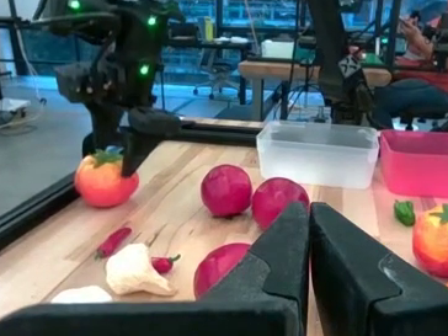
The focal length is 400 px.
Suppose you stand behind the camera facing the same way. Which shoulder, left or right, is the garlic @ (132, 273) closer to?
Left
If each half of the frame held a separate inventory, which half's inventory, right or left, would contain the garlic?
Left
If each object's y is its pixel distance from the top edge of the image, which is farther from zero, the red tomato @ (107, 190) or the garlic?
The garlic
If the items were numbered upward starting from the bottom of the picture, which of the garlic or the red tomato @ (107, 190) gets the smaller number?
The garlic
